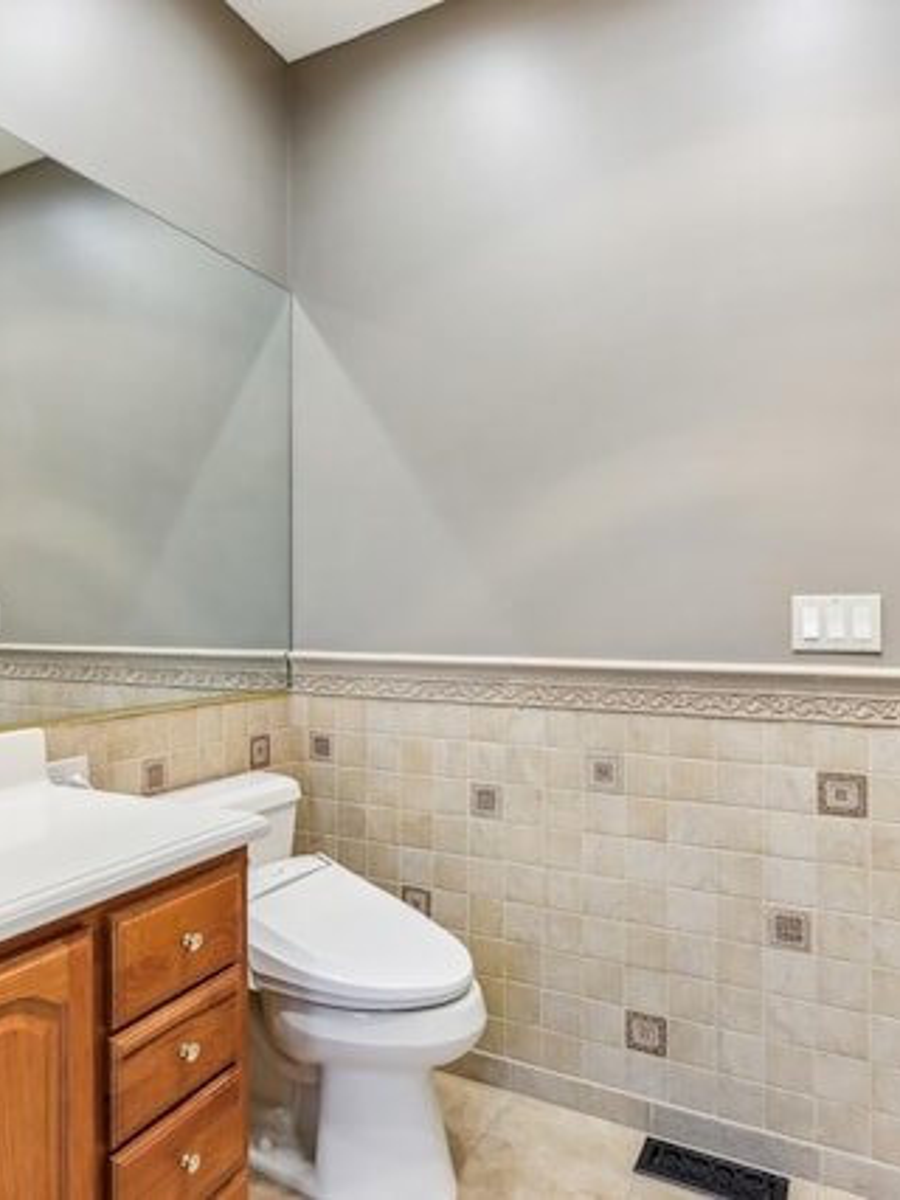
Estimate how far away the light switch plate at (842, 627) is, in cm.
165.5
